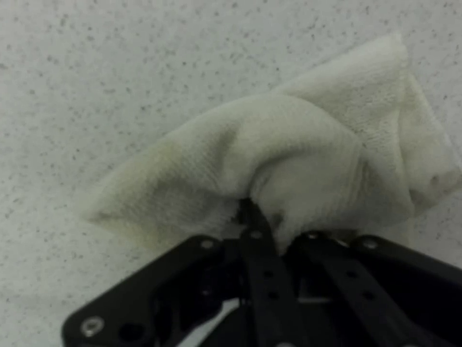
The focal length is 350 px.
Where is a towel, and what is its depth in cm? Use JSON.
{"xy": [327, 147], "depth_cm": 13.7}
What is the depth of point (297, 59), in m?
0.150
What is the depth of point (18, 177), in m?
0.160
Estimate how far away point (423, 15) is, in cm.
14.9
